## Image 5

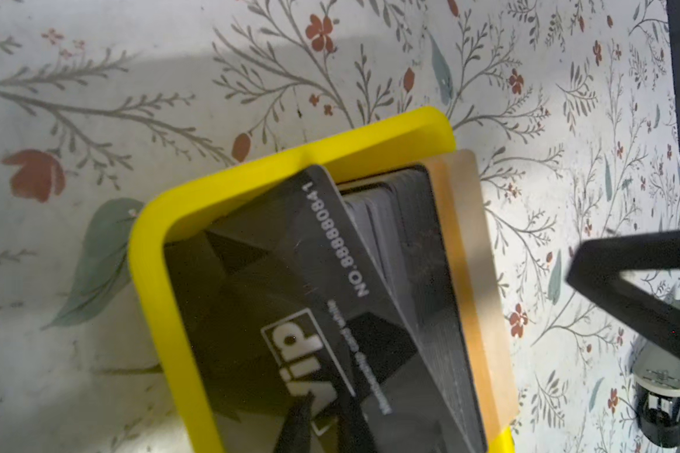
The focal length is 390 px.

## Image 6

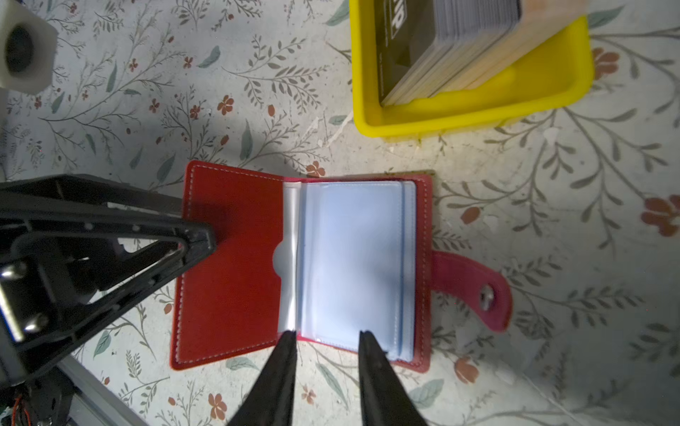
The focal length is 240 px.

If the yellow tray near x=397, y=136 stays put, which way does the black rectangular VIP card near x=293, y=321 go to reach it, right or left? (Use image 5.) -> Right.
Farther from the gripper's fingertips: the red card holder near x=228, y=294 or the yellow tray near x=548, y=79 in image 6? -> The yellow tray.
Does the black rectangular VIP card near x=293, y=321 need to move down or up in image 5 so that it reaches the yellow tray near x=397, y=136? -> Up.
